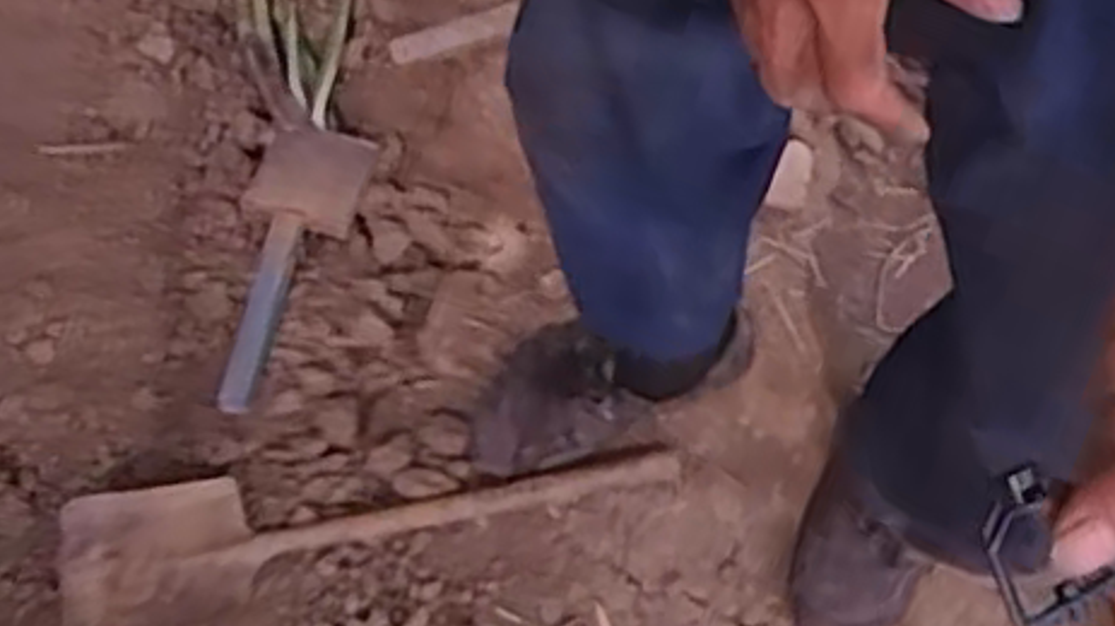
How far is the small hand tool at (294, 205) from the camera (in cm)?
122.2
